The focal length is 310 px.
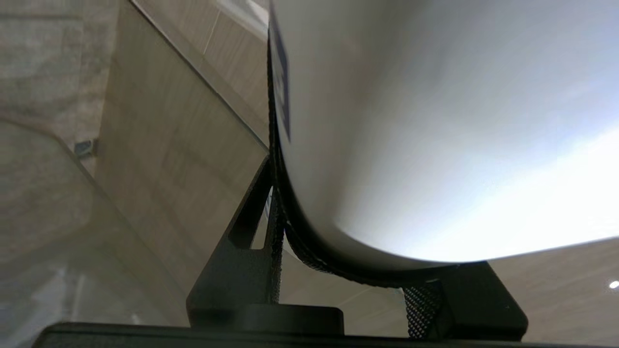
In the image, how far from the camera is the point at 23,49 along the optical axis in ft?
2.081

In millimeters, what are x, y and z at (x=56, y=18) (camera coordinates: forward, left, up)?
(630, 515, 314)

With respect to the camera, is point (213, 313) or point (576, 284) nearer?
point (213, 313)

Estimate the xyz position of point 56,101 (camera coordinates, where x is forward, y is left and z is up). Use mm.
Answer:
(787, 647, 182)

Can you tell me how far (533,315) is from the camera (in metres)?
0.473

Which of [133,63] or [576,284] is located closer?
[576,284]

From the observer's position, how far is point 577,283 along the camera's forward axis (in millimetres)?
426

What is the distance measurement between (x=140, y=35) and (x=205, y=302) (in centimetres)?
80.0

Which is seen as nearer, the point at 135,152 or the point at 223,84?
the point at 223,84

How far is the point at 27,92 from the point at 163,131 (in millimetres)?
294

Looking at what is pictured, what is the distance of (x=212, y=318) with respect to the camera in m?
0.069

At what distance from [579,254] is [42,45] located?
1.027m

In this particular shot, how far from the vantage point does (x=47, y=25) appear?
2.064 ft

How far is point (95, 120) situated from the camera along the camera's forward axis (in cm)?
94.4

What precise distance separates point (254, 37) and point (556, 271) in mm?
613

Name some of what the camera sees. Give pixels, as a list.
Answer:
- bottle (435, 121)

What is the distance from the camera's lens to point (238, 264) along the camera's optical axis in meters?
0.078

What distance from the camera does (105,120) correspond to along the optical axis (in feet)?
3.066
